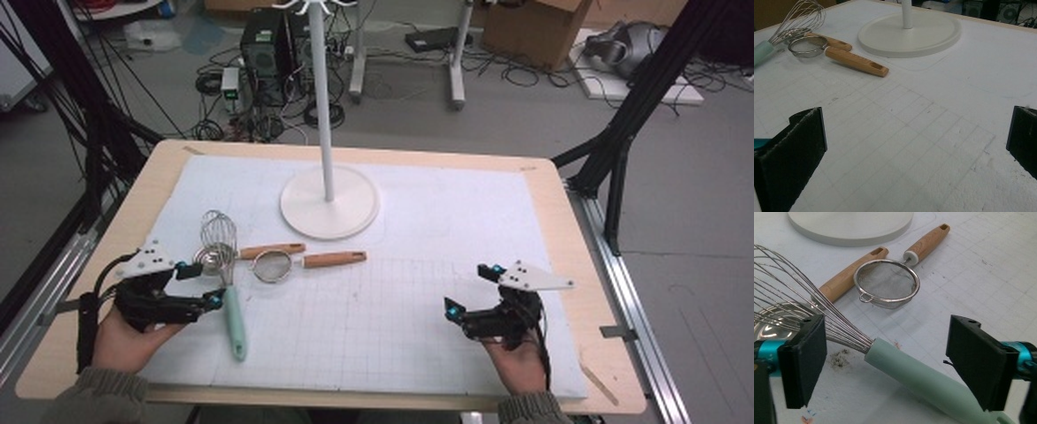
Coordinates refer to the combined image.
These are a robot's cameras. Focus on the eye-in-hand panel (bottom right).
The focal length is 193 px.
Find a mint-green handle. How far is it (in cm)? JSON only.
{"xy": [927, 381], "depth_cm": 14.4}
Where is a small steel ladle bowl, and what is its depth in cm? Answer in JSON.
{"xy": [764, 331], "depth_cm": 17.7}
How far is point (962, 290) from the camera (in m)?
0.235
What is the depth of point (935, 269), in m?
0.253
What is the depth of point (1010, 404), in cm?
16.2
